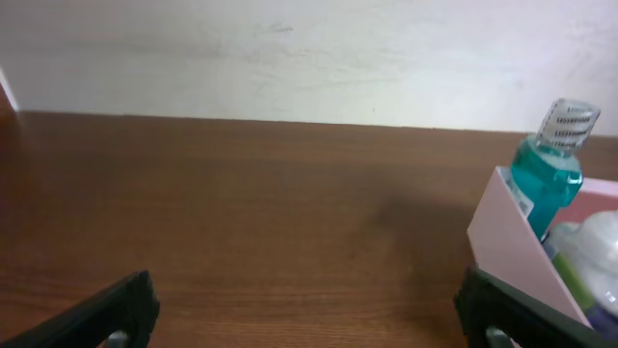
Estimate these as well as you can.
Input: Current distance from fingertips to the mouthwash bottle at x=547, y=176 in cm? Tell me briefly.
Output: The distance from the fingertips to the mouthwash bottle at x=547, y=176 is 25.7 cm.
